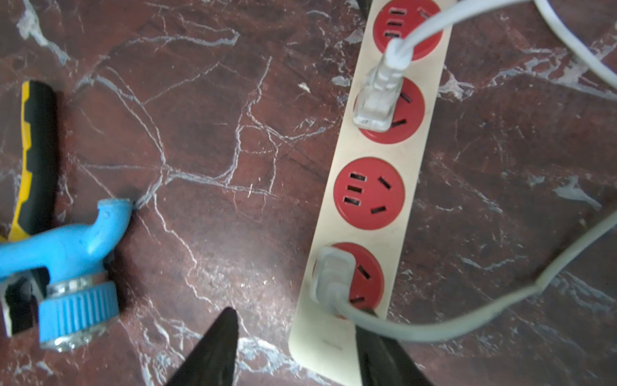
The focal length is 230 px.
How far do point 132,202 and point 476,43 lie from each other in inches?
10.31

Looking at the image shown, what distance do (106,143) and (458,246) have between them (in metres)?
0.264

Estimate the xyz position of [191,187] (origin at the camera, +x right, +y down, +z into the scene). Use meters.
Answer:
(-0.087, -0.004, 0.168)

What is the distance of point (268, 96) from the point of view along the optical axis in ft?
0.551

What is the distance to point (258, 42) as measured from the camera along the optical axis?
17.1cm

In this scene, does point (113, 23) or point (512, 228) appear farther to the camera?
point (113, 23)

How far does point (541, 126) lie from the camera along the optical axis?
154 millimetres

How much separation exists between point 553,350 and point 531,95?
0.144m

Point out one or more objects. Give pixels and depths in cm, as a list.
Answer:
- blue tap fitting (59, 248): 14.3 cm
- white plug (378, 96): 11.0 cm
- cream power strip (379, 149): 13.0 cm

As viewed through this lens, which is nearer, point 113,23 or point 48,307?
point 48,307

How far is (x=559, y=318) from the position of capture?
0.148m

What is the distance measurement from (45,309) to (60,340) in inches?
0.79

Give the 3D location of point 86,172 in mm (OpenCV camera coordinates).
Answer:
(-177, -16, 175)

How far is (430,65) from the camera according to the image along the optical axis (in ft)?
0.430

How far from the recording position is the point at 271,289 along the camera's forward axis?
16.0cm

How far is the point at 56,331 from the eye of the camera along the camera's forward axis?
131mm

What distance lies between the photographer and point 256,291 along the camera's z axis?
161 mm

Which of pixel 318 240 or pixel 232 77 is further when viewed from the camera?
pixel 232 77
